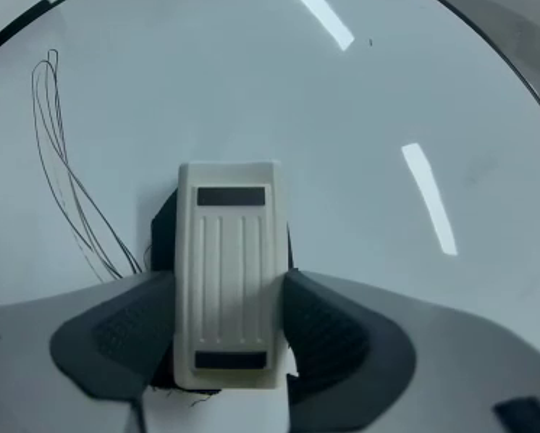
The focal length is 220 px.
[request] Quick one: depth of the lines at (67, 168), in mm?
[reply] 121 mm, roughly.
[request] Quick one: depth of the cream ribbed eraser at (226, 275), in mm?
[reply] 99 mm, roughly.
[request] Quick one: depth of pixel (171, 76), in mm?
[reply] 139 mm, roughly.
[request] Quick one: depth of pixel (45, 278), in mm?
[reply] 108 mm, roughly.
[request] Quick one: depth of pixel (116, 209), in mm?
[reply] 120 mm, roughly.
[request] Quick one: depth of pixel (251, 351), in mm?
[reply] 96 mm, roughly.
